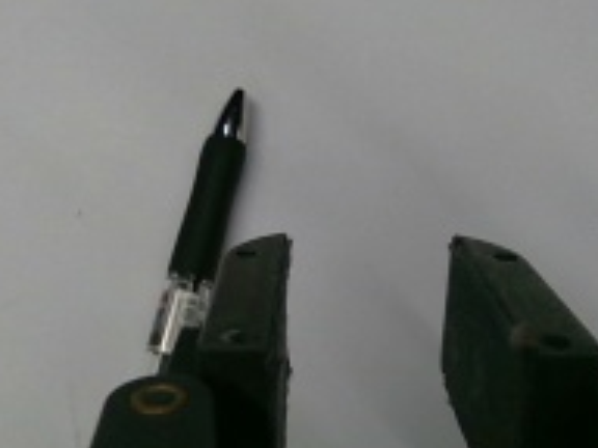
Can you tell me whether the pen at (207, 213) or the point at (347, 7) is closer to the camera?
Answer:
Looks like the pen at (207, 213).
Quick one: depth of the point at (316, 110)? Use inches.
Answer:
Depth: 7.4 in.
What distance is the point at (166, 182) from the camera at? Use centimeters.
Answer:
Looks like 18.4 cm.
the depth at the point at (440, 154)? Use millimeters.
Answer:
The camera is 182 mm from the point at (440, 154).
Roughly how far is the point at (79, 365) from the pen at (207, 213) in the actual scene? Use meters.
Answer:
I get 0.050 m.
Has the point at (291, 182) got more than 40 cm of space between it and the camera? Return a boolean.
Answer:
false
